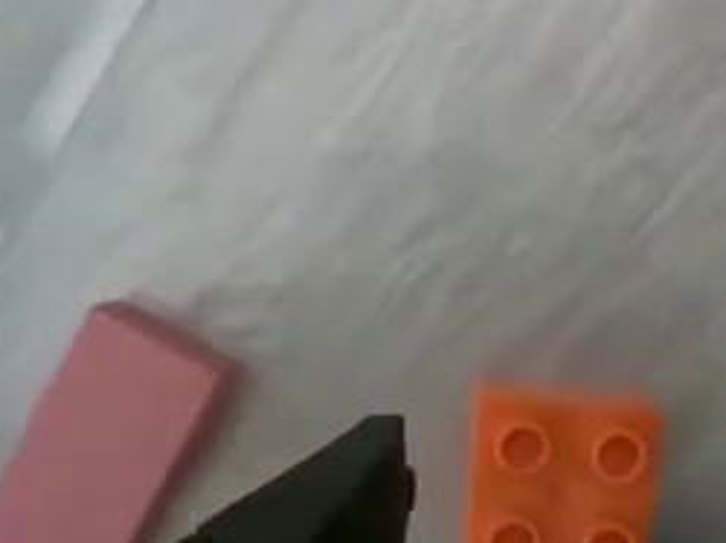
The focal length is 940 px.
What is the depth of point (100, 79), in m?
0.169
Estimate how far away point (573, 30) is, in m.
0.175
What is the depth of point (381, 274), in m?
0.176
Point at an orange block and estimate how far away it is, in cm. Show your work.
Position in the image: (564, 445)
Edge pixels: (471, 481), (657, 492)
Apparent span = sqrt((657 - 471)^2 + (492 - 481)^2) = 186 px
Real span: about 3.1 cm
Depth = focal length * real span / apparent span = 940 * 3.1 / 186 = 15.7 cm
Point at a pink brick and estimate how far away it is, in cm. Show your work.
Position in the image: (132, 396)
Edge pixels: (11, 461), (141, 532)
Apparent span = sqrt((141 - 11)^2 + (532 - 461)^2) = 148 px
Real span: about 2.5 cm
Depth = focal length * real span / apparent span = 940 * 2.5 / 148 = 15.9 cm
